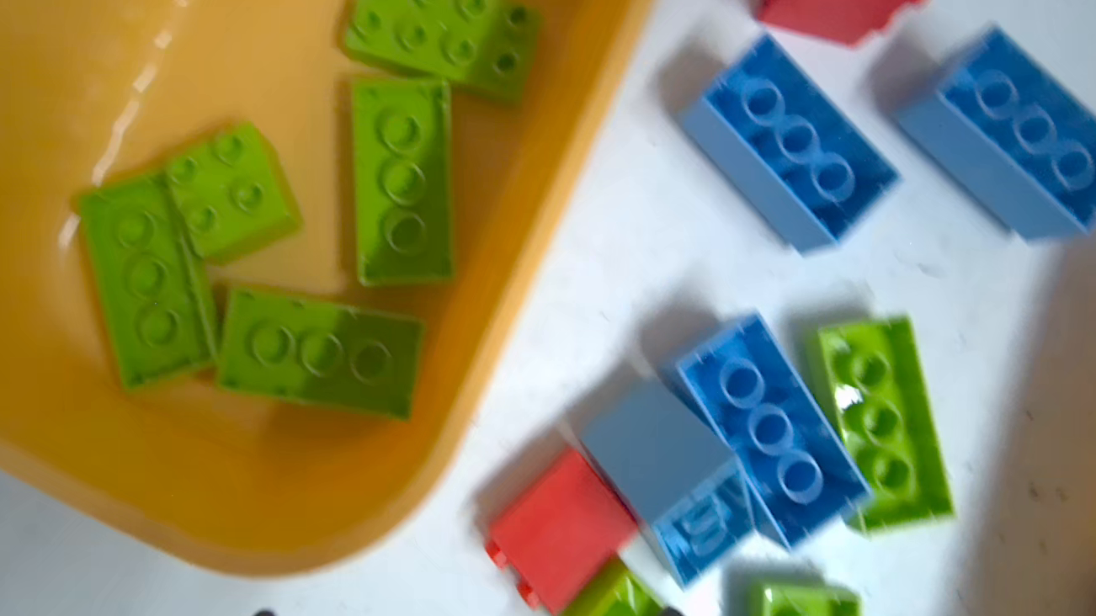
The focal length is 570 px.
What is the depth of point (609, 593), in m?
0.173
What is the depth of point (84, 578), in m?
0.194
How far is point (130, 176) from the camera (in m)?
0.199
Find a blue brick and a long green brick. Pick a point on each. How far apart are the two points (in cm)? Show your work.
Blue brick: at (768, 128), depth ≈ 19.1 cm
Long green brick: at (431, 26), depth ≈ 19.6 cm
Difference in the image plane ≈ 11.9 cm
Depth difference = 19.6 - 19.1 = 0.5 cm
Straight-line distance = sqrt(difference in the image plane^2 + depth difference^2) = sqrt(11.9^2 + 0.5^2) = 11.9 cm
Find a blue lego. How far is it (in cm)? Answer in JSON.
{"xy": [1037, 160], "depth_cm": 18.9}
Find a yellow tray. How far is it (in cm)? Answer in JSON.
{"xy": [134, 5], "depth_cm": 18.8}
